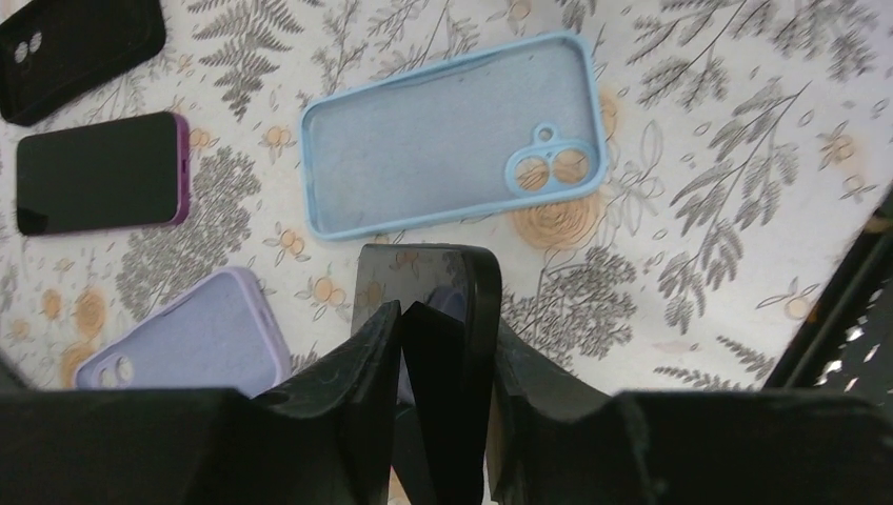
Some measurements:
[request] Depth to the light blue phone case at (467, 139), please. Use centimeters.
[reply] 22.3 cm.
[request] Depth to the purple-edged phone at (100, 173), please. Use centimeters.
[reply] 29.2 cm.
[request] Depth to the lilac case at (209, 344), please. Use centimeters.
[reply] 26.3 cm.
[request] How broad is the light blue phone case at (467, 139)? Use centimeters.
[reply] 8.0 cm.
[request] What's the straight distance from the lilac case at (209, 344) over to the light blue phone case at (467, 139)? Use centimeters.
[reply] 18.9 cm.
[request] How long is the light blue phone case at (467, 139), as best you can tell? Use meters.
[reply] 0.157 m.
